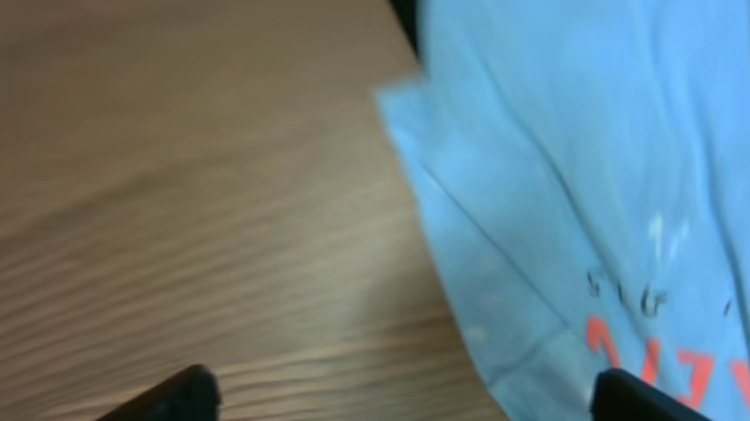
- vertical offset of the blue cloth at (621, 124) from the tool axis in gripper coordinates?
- Up: 21 mm
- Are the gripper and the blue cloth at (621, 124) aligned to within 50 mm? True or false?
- False
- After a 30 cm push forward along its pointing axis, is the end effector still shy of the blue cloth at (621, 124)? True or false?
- False
